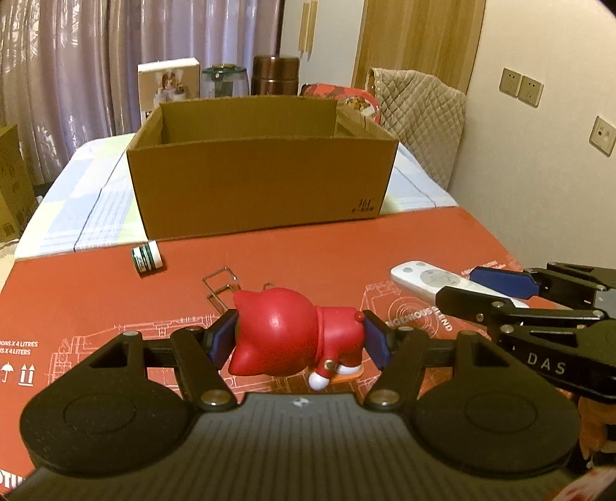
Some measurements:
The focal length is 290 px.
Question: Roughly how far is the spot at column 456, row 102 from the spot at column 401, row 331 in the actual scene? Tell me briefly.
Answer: 97.3 cm or so.

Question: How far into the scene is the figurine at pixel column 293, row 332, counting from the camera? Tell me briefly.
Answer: I'd estimate 11.8 cm.

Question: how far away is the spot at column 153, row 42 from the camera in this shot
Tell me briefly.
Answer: Roughly 100.0 cm from the viewpoint.

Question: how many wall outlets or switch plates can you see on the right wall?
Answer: three

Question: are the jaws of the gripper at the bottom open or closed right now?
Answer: They're partly open, closed around a red figurine held between them.

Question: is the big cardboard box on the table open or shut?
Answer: open at the top

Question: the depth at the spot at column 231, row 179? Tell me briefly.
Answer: Around 31.4 cm.

